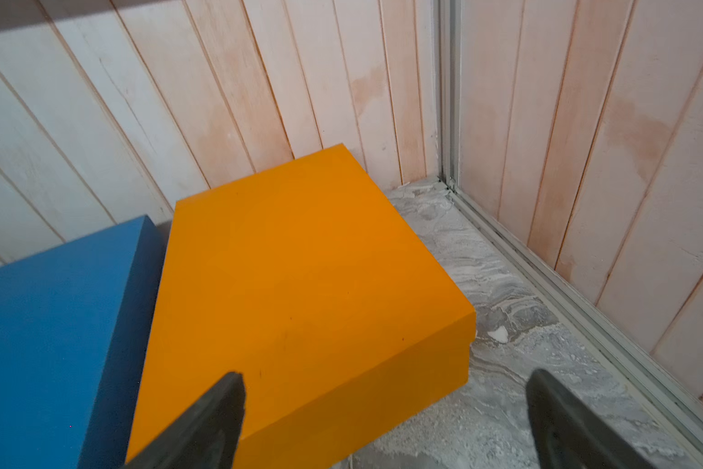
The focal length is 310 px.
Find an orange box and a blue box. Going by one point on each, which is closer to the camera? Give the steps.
Orange box: pixel (309, 296), depth ≈ 28.0 cm
Blue box: pixel (60, 310), depth ≈ 31.0 cm
Depths: 28.0 < 31.0
Answer: orange box
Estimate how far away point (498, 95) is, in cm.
46.4
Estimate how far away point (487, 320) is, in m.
0.366
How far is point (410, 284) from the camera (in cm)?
27.3
